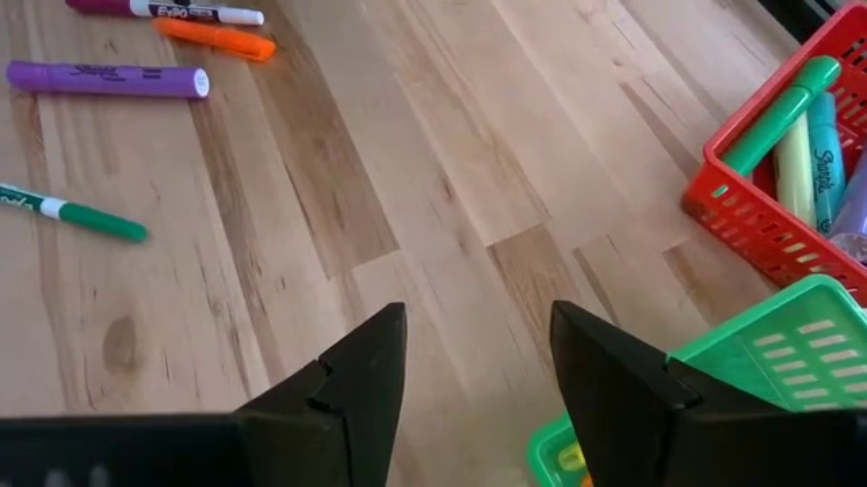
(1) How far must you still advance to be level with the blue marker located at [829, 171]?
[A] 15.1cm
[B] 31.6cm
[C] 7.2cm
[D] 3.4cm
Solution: A
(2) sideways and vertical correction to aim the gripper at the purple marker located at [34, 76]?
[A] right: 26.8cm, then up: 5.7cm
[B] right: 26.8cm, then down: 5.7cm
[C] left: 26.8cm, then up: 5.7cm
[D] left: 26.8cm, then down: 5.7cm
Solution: C
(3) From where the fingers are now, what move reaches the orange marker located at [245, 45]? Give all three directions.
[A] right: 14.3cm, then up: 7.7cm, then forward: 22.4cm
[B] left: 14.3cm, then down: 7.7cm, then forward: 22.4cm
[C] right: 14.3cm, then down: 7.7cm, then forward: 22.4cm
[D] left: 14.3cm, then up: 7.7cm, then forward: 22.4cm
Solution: D
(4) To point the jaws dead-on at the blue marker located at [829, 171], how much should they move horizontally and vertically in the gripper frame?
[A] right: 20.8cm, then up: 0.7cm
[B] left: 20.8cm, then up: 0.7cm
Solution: A
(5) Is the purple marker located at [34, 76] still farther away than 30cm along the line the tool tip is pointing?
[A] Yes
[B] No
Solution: B
